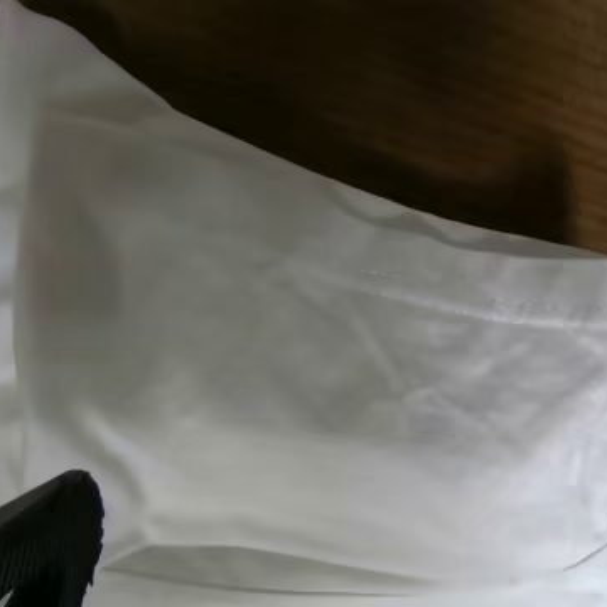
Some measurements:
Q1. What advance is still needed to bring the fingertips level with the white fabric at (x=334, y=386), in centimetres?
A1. 6.9

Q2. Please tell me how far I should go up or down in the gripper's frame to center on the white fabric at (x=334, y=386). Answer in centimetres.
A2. down 2.5

